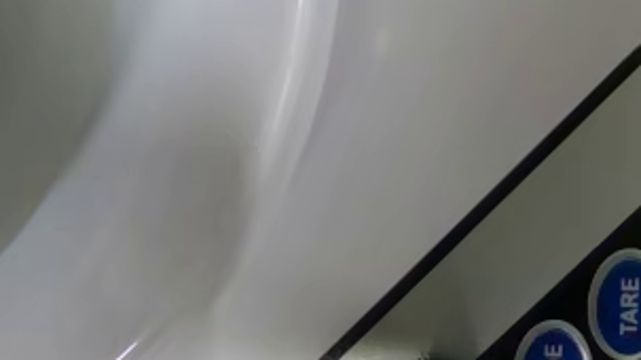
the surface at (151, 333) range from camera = 9.6 centimeters
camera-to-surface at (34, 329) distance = 9.9 centimeters
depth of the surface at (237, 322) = 10.3 centimeters
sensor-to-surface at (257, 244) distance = 9.9 centimeters
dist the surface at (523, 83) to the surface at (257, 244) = 4.3 centimeters
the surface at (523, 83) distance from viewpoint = 8.8 centimeters
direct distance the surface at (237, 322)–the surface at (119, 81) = 3.7 centimeters
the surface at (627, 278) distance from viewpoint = 8.7 centimeters
